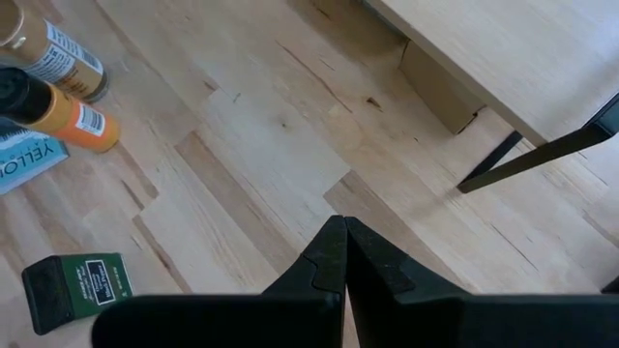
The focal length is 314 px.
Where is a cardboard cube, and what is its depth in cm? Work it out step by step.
Position in the image: (440, 92)
Edge pixels: (401, 58), (471, 121)
Apparent span = sqrt((471 - 401)**2 + (121 - 58)**2) = 94 px
Actual span ~ 10.1 cm
Distance = focal length * actual span / apparent span = 314 * 10.1 / 94 = 33.7 cm
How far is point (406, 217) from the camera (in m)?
0.32
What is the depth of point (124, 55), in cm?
39.4
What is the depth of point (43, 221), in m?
0.35
